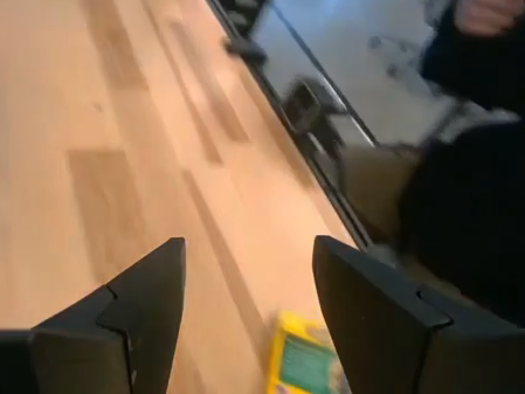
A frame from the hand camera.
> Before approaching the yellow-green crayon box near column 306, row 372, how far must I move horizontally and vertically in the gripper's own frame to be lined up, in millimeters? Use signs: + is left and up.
-46, -141
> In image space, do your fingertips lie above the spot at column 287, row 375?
yes
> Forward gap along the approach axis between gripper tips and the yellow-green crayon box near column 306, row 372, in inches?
3.6
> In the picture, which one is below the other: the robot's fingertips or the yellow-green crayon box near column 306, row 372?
the yellow-green crayon box near column 306, row 372
